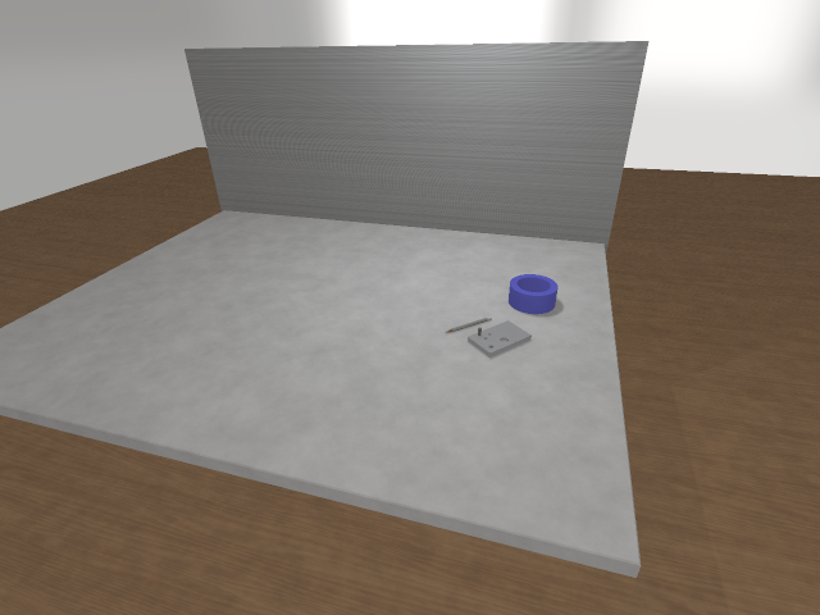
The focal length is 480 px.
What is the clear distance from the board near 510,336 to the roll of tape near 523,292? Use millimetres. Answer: 67 millimetres.
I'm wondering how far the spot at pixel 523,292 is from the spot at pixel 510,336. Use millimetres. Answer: 135 millimetres.
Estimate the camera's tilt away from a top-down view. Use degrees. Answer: 60 deg.
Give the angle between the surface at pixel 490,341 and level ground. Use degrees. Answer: 1 deg.
